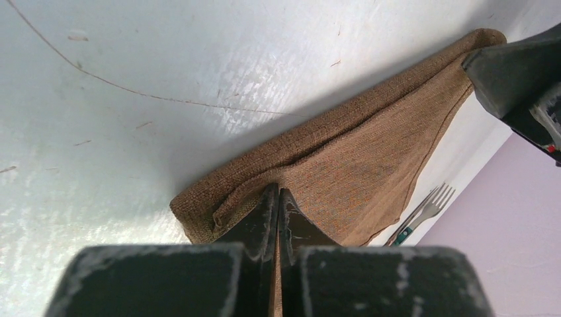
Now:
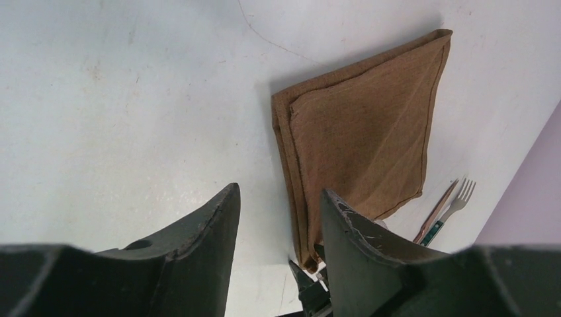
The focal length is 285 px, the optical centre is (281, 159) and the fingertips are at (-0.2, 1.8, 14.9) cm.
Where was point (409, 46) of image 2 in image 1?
[440, 62]
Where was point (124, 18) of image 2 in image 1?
out of view
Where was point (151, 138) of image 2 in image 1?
out of view
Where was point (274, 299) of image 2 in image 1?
out of view
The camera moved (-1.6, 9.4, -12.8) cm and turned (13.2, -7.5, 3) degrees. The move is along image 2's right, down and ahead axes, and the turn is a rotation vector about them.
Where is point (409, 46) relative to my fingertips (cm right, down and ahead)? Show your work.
In image 1: (440, 62)
Lens distortion: small
Corrected for the turn = (440, 62) rotated by (-13.2, 7.5, -3) degrees = (478, 117)
Disparity in y = 117 − 46 = 71 px
Pixels from centre = 117 − 159 = -42 px
Depth = (focal length × move down − pixels from centre × move ahead) ÷ disparity = (285 × 9.4 − (-42) × (-12.8)) ÷ 71 = (2679 − 537.6) ÷ 71 = 2141.4 ÷ 71 = 30.2 cm
Right of the camera ≈ 13.6 cm
Down from the camera ≈ -12.1 cm
Offset = (right, down, depth) − fingertips = (13.6, -12.1, 30.2) − (-0.2, 1.8, 14.9) = (13.8, -13.9, 15.3) cm
Would closing now pinch that exact spot? no
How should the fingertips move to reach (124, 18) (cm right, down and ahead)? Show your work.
In image 1: out of view, so can't triangulate
Estimated depth ≈ 16.4 cm
Right of the camera ≈ -9.2 cm
Down from the camera ≈ -8.3 cm
Offset = (right, down, depth) − fingertips = (-9.2, -8.3, 16.4) − (-0.2, 1.8, 14.9) = (-9.0, -10.1, 1.5) cm
Would closing now pinch that exact spot? no
